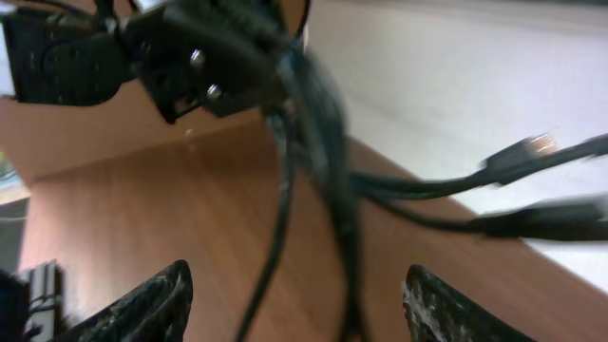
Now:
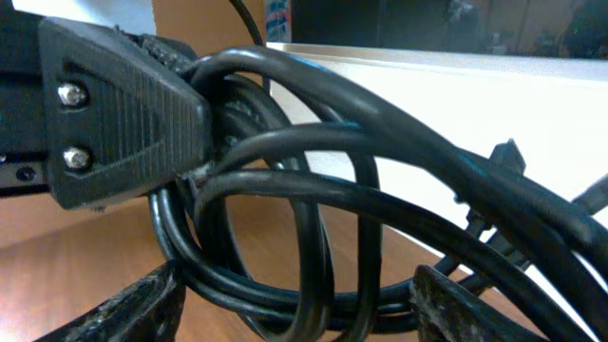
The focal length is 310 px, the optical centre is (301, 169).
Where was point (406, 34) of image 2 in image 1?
out of view
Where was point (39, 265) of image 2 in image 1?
[98, 187]
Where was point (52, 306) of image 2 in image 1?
[115, 220]
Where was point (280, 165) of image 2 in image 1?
moved
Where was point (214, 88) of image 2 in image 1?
moved
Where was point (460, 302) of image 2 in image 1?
on the gripper
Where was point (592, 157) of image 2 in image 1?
out of view
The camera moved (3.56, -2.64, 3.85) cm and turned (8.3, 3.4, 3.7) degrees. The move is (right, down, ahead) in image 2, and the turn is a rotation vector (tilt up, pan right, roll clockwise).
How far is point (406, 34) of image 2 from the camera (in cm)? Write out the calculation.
In image 1: out of view, so can't triangulate
Depth by eye ~ 71.3 cm
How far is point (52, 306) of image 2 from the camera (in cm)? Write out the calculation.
In image 1: (115, 220)
Lens distortion: small
With the camera's turn undone = (115, 220) rotated by (-8.3, -3.4, -3.7) degrees = (87, 284)
Disparity in x = 87 - 52 = 35 px
Pixels from centre = 87 - 301 = -214 px
Depth = (focal length * move right - pixels from centre * move ahead) / disparity = (310 * 3.56 - (-214) * 3.85) / 35 = (1103.6 - (-823.9)) / 35 = 1927.5 / 35 = 55.1 cm
